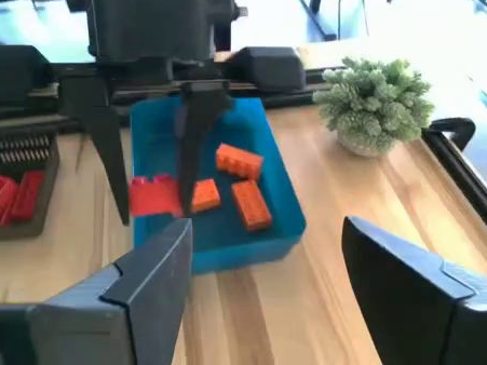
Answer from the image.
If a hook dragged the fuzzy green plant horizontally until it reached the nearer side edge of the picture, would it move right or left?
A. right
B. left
A
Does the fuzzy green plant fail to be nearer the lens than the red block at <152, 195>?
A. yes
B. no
A
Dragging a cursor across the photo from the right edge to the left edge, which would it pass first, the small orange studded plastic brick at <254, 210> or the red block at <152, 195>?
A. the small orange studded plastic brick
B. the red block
A
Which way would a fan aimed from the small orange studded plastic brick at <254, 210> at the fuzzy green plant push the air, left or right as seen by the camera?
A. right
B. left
A
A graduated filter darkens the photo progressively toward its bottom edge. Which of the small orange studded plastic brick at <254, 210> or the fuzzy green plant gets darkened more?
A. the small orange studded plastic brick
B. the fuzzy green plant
A
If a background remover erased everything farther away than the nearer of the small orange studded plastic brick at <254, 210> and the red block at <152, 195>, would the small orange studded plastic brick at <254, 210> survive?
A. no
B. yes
A
